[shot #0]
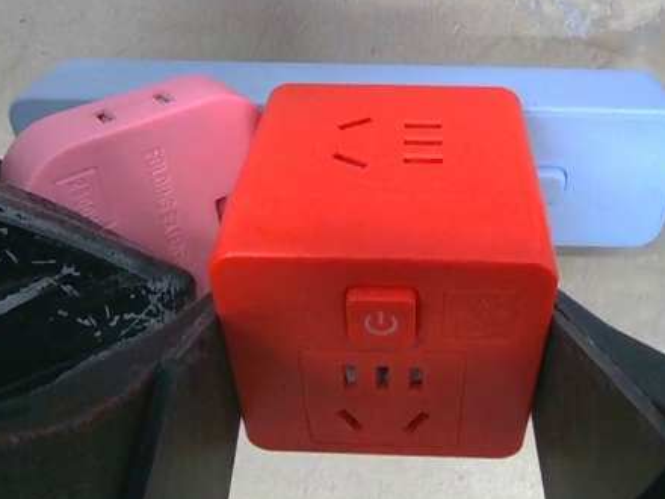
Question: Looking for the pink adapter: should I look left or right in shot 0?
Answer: left

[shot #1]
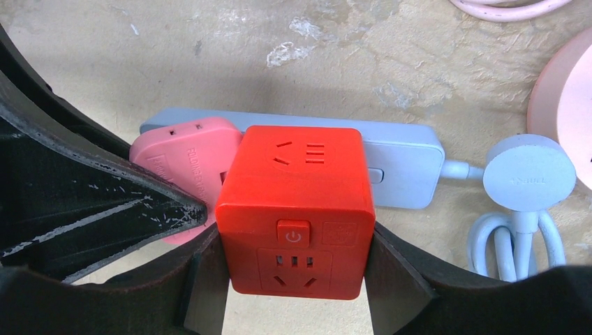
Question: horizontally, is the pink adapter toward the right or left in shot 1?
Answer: left

